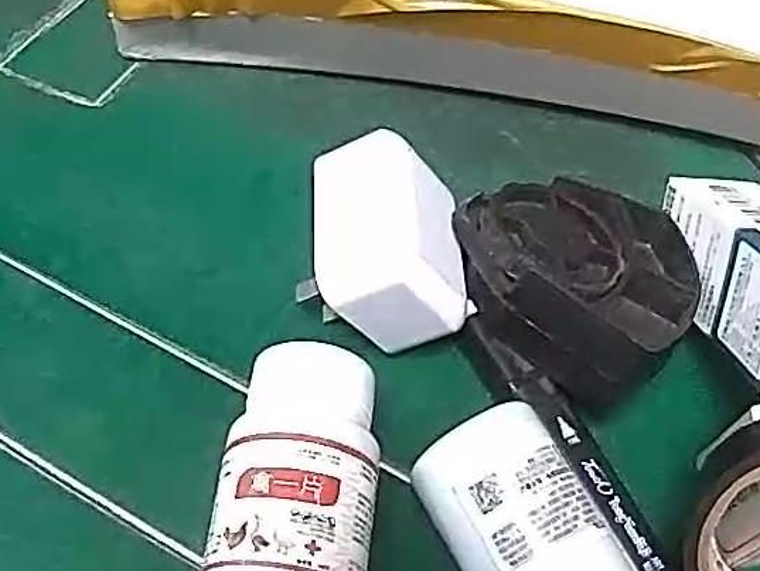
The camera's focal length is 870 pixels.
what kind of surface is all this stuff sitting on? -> a green surface with white lines
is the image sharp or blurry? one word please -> blurry
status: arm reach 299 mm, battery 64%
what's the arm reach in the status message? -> the arm reach is 299 mm.
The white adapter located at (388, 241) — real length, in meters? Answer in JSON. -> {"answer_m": 0.058}
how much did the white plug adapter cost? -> can't tell from the photo
